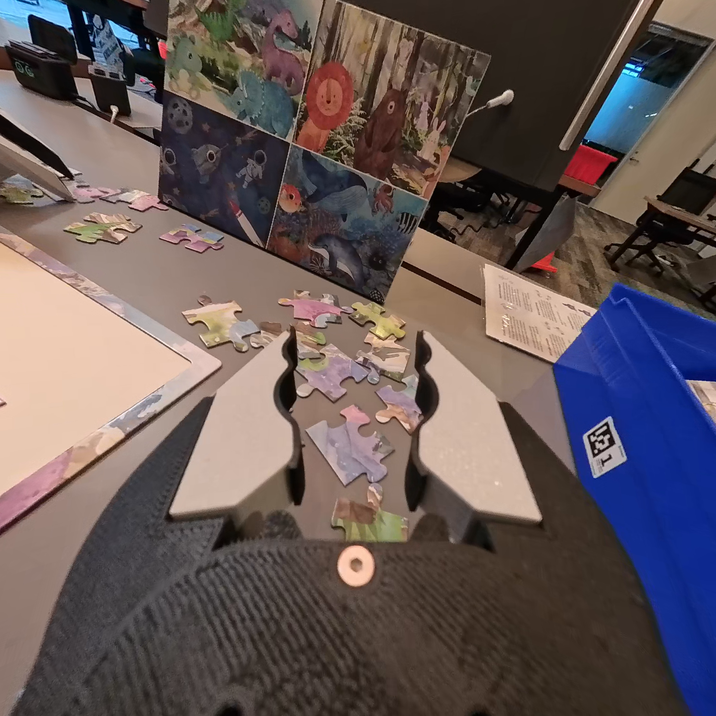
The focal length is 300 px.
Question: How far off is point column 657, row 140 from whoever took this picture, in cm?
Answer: About 460.7 centimetres

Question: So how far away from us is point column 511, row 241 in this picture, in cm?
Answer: About 308.6 centimetres

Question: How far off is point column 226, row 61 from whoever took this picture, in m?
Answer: About 0.291 metres

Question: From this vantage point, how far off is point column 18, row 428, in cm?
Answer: About 16.1 centimetres

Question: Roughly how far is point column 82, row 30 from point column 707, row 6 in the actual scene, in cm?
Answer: About 689.3 centimetres

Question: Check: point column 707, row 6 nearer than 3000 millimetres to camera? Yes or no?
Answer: No

